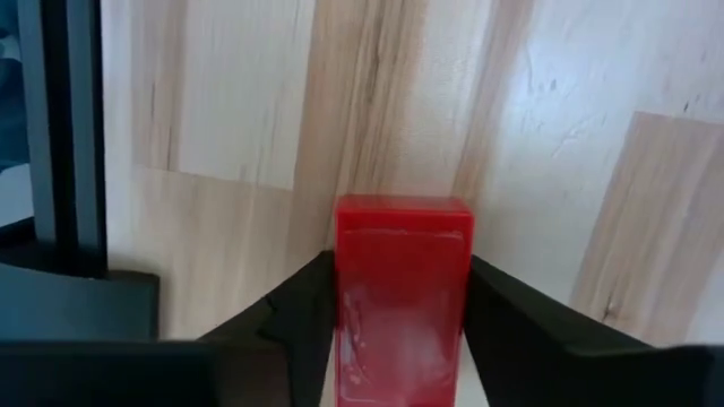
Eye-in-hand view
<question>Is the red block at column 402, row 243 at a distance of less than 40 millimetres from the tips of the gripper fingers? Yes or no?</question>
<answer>Yes.</answer>
